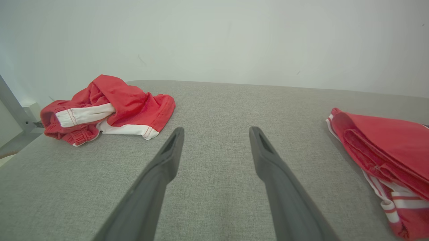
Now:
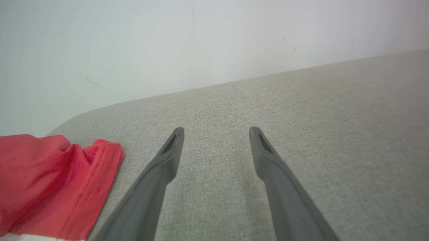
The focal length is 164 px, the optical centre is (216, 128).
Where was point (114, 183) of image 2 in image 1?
[170, 116]
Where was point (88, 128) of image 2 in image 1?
[145, 89]
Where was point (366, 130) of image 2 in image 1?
[311, 121]
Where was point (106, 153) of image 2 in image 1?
[169, 100]
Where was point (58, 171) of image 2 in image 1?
[140, 103]
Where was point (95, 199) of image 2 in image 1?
[163, 118]
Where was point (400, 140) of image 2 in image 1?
[326, 128]
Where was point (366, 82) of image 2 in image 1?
[329, 102]
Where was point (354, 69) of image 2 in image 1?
[328, 93]
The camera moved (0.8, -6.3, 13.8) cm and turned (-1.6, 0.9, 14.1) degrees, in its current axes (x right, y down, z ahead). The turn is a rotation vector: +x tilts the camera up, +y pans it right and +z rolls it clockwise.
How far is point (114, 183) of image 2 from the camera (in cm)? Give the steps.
Same point in image 1: (170, 116)
Lens distortion: small
Corrected for the turn = (170, 116) rotated by (1.6, -0.9, -14.1) degrees = (165, 123)
Parallax in y = 123 - 183 = -60 px
Pixels from centre = 123 - 128 = -5 px
Depth = (focal length * move down - pixels from centre * move ahead) / parallax = (164 * (-6.3) - (-5) * 13.8) / (-60) = (-1033.2 - (-69)) / (-60) = -964.2 / (-60) = 16.1 cm
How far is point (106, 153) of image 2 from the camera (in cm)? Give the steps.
Same point in image 1: (169, 100)
Lens distortion: small
Corrected for the turn = (169, 100) rotated by (1.6, -0.9, -14.1) degrees = (160, 108)
Parallax in x = 160 - 106 = 54 px
Pixels from centre = 160 - 216 = -56 px
Depth = (focal length * move right - pixels from centre * move ahead) / parallax = (164 * 0.8 - (-56) * 13.8) / 54 = (131.2 - (-772.8)) / 54 = 904 / 54 = 16.7 cm
